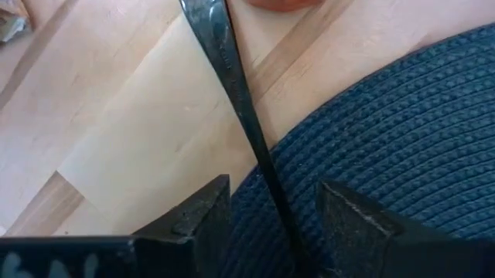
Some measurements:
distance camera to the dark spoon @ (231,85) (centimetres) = 11.8
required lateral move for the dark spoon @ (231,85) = left
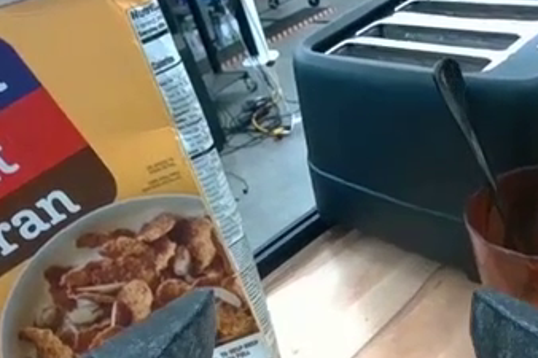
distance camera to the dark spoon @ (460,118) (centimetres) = 30.7
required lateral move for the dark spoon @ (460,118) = right
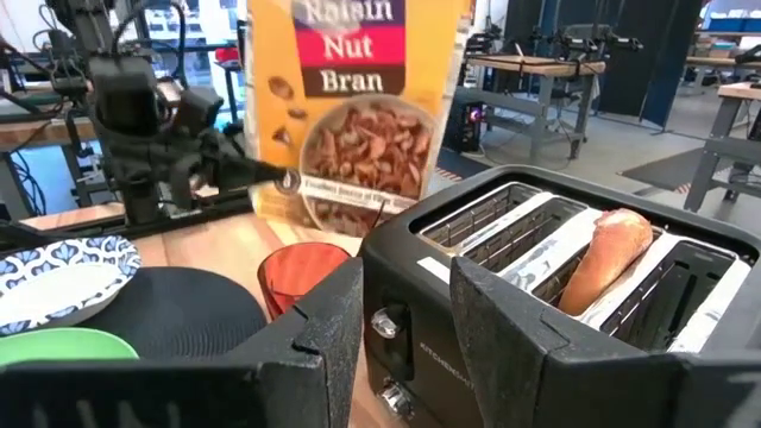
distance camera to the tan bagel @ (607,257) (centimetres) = 25.3
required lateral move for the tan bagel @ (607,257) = right
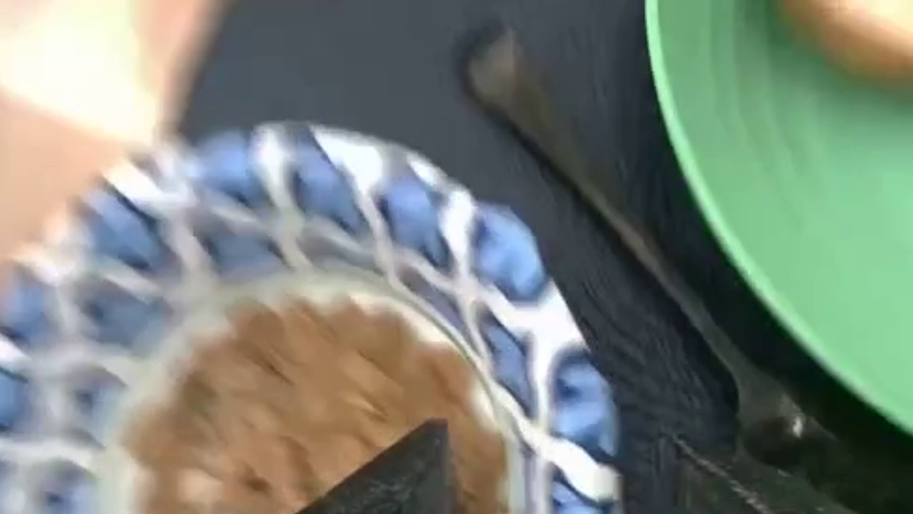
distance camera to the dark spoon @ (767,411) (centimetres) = 15.3
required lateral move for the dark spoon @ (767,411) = right
